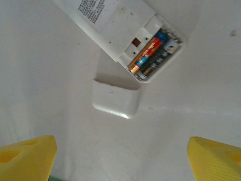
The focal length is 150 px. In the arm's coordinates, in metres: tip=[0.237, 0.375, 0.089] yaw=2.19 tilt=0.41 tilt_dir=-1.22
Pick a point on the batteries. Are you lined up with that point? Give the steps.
Batteries: pixel (151, 57)
Going straight down, the gripper lands at: (148, 100)
Offset right in the picture ≈ 0.002 m
Offset up in the picture ≈ 0.046 m
Picture right, in the arm's axes = (cos(yaw), sin(yaw)) = (cos(2.19), sin(2.19)) = (-0.580, 0.814)
Picture up, in the arm's axes = (-sin(yaw), cos(yaw)) = (-0.814, -0.580)
Move = offset right · picture right + offset up · picture up = 0.002 · (-0.580, 0.814) + 0.046 · (-0.814, -0.580) = (-0.039, -0.025) m
New position = tip + move = (0.237, 0.375) + (-0.039, -0.025) = (0.198, 0.350) m
Distance to move = √((-0.039)² + (-0.025)²) = 0.046 m
Lined up (within 0.02 m)? 0.046 ≥ 0.02, so no
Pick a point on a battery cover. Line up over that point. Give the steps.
Battery cover: pixel (117, 99)
Going straight down, the gripper lands at: (148, 100)
Offset right in the picture ≈ -0.035 m
Offset up in the picture ≈ -0.004 m
Picture right, in the arm's axes = (cos(yaw), sin(yaw)) = (cos(2.19), sin(2.19)) = (-0.580, 0.814)
Picture up, in the arm's axes = (-sin(yaw), cos(yaw)) = (-0.814, -0.580)
Move = offset right · picture right + offset up · picture up = -0.035 · (-0.580, 0.814) + (-0.004) · (-0.814, -0.580) = (0.024, -0.026) m
New position = tip + move = (0.237, 0.375) + (0.024, -0.026) = (0.261, 0.349) m
Distance to move = √(0.024² + (-0.026)²) = 0.035 m
Lined up already (within 0.02 m)? 0.035 ≥ 0.02, so no
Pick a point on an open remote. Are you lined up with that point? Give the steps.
Open remote: pixel (109, 26)
Going straight down, the gripper lands at: (148, 100)
Offset right in the picture ≈ -0.034 m
Offset up in the picture ≈ 0.071 m
Picture right, in the arm's axes = (cos(yaw), sin(yaw)) = (cos(2.19), sin(2.19)) = (-0.580, 0.814)
Picture up, in the arm's axes = (-sin(yaw), cos(yaw)) = (-0.814, -0.580)
Move = offset right · picture right + offset up · picture up = -0.034 · (-0.580, 0.814) + 0.071 · (-0.814, -0.580) = (-0.038, -0.069) m
New position = tip + move = (0.237, 0.375) + (-0.038, -0.069) = (0.199, 0.306) m
Distance to move = √((-0.038)² + (-0.069)²) = 0.079 m
Lined up (within 0.02 m)? 0.079 ≥ 0.02, so no
